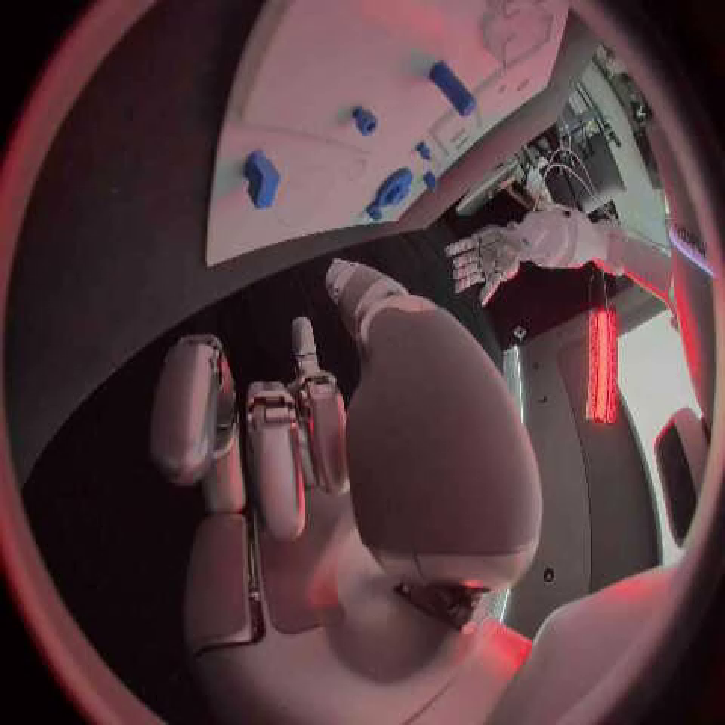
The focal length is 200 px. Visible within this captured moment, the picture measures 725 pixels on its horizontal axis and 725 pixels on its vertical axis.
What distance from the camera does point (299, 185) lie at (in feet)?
0.497

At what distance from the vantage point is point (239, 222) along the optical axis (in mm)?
140

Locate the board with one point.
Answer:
(349, 62)

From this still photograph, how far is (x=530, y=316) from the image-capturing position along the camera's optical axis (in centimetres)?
212.8

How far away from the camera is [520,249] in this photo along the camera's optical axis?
12.13 inches

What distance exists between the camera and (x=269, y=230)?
176 mm

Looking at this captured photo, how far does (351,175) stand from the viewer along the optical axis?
18.5 centimetres

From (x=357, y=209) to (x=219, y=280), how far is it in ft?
0.645

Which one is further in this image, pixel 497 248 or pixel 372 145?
pixel 497 248

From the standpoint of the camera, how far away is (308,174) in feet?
0.480

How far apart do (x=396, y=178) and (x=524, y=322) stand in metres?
3.015

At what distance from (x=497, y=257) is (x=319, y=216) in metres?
0.352

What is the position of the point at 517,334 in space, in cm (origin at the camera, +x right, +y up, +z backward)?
(225.9, 30.7, -233.3)

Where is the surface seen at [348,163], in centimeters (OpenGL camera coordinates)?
(-0.8, 15.5, -16.4)

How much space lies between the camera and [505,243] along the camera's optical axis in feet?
1.067

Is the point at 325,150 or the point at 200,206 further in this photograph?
the point at 325,150

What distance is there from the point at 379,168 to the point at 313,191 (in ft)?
0.302

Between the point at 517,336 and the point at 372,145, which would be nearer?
the point at 372,145
